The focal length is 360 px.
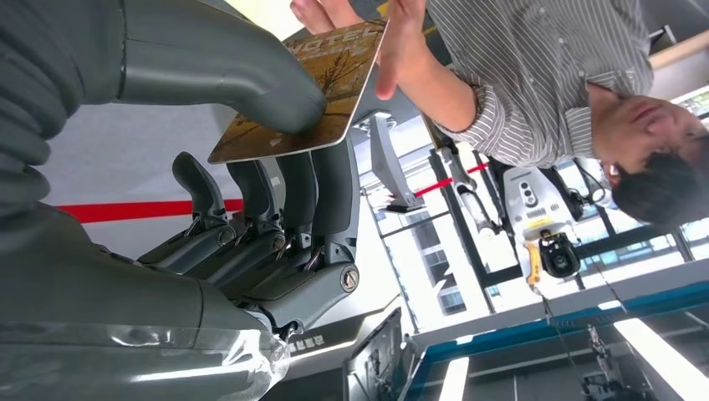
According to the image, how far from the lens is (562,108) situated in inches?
24.81

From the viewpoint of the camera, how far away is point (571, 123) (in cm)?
63.2

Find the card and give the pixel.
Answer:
(344, 82)
